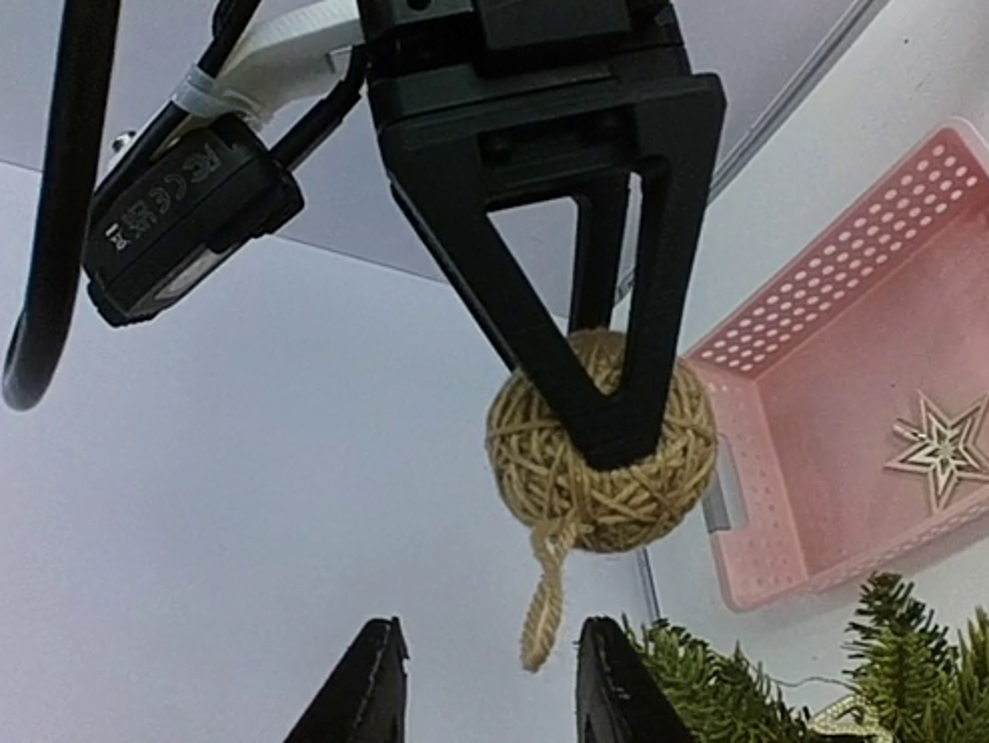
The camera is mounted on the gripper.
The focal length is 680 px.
Question: Which is farther from the robot gripper's fingertips: the twine ball, or the wooden star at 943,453?
[1] the twine ball
[2] the wooden star
Answer: [2]

Question: In the camera view, which horizontal direction from the gripper is the pink basket at 939,293 in?
[1] right
[2] left
Answer: [1]

Question: versus the pink basket at 939,293, is the twine ball farther or closer in camera depth?
[1] closer
[2] farther
Answer: [1]

Question: Down or up in the picture: which way must the wooden star go to end up at the pink basket at 939,293?
[1] up
[2] down
Answer: [1]

